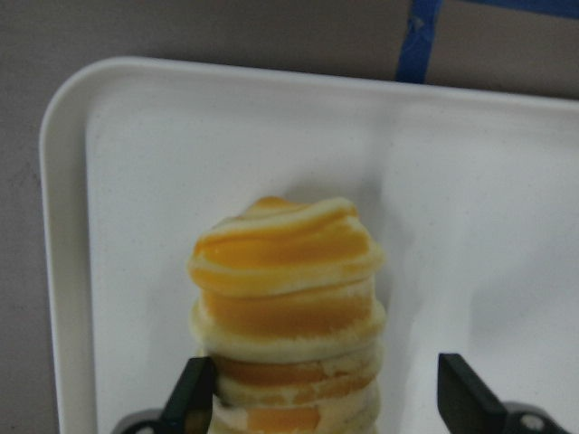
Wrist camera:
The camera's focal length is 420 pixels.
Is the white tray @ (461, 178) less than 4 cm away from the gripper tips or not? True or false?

false

